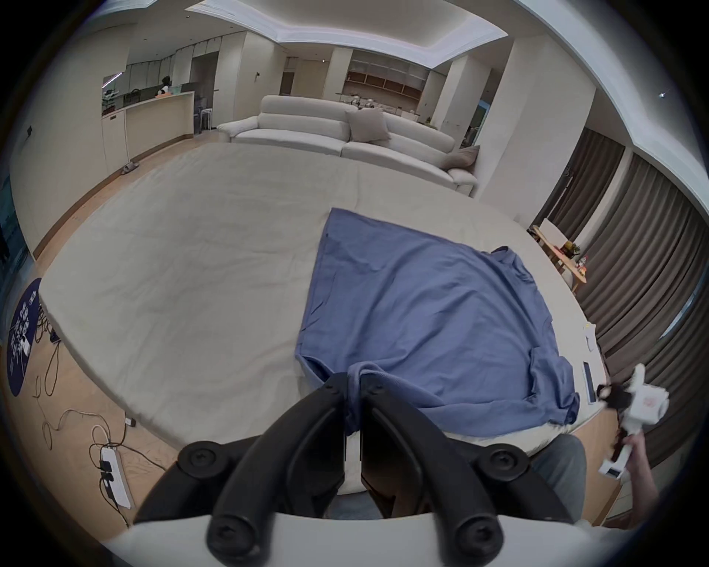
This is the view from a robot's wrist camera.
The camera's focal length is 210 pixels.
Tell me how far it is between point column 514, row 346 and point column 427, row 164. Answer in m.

approx 2.139 metres

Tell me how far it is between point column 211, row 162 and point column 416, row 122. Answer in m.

approx 3.583 metres

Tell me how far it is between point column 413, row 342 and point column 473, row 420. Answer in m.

approx 0.138 metres

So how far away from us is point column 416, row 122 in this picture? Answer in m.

Maybe 2.805 metres.

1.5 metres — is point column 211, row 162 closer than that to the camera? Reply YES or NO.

YES

